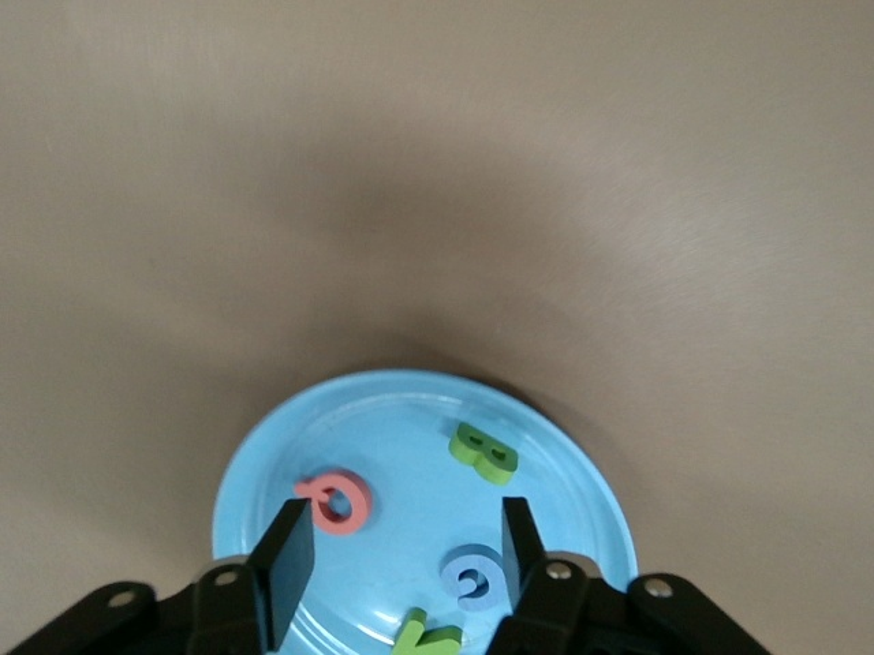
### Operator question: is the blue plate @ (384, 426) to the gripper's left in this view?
yep

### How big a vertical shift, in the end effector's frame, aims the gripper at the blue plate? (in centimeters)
0.5 cm up

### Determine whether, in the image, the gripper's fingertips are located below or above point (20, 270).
below

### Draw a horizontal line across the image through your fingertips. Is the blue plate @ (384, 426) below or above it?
above

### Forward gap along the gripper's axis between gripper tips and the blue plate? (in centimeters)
about 8.3 cm

